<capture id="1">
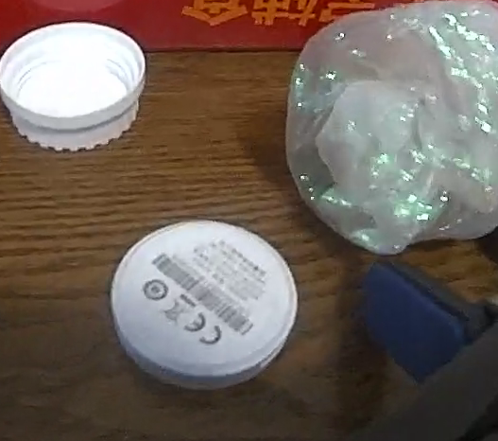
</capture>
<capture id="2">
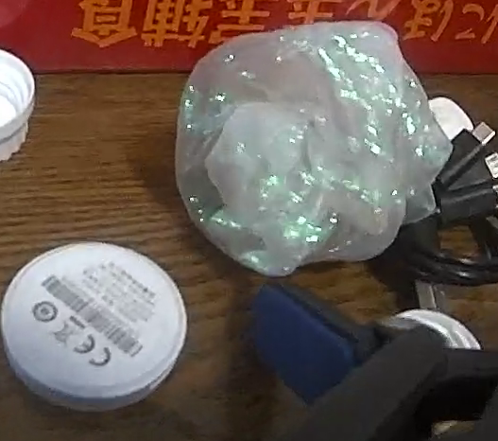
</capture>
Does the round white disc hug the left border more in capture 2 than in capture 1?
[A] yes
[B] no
[A]
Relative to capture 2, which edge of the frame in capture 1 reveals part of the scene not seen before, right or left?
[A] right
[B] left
[B]
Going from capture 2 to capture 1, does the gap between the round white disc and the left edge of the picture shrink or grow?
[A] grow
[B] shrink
[A]
